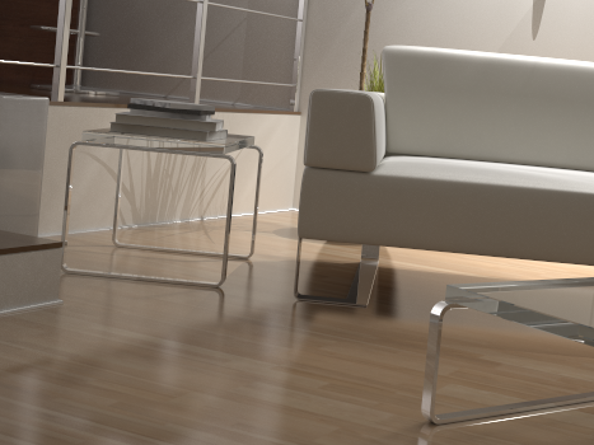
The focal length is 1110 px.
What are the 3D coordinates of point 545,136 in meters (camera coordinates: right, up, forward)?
(0.77, 0.26, 3.40)

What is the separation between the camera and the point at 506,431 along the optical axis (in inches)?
79.6

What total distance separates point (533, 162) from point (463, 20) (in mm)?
1405

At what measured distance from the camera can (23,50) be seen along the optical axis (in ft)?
17.5

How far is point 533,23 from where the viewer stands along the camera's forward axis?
14.7 feet

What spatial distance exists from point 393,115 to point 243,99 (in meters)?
1.89

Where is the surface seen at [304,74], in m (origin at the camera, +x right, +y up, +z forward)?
(0.03, 0.68, 5.07)

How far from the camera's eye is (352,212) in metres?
2.88

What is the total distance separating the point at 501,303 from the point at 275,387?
52 cm

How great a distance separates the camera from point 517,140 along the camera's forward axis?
11.2ft

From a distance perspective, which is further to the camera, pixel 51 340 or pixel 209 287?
pixel 209 287

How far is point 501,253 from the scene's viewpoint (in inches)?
112

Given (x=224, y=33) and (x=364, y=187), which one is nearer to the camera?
(x=364, y=187)

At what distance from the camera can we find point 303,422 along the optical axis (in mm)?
1995

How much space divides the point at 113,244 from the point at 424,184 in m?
1.30

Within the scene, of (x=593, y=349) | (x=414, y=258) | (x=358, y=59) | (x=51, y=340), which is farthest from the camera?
(x=358, y=59)

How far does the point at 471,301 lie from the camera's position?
1.97 meters

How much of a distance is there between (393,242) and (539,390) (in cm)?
69

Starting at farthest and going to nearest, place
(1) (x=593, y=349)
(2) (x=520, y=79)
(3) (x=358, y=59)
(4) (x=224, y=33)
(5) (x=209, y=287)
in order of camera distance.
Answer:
(4) (x=224, y=33)
(3) (x=358, y=59)
(2) (x=520, y=79)
(5) (x=209, y=287)
(1) (x=593, y=349)

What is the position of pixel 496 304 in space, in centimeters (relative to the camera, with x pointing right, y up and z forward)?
(34, -14, 192)

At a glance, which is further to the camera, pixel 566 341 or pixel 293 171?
pixel 293 171

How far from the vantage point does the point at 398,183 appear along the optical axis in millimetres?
2859

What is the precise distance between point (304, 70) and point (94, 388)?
314cm
